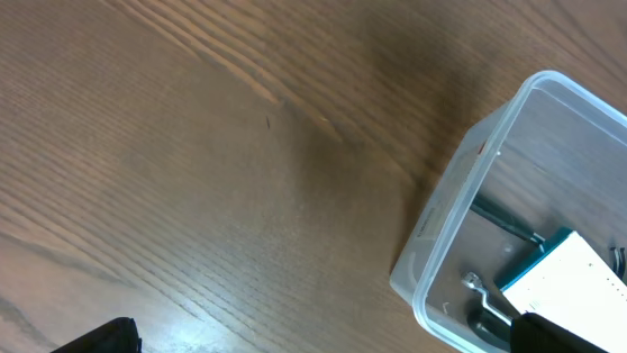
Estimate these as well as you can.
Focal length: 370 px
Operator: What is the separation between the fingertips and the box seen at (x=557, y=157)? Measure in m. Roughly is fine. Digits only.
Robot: 0.33
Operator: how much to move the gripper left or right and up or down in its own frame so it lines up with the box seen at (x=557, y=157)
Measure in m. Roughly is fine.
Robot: right by 0.21 / down by 0.04
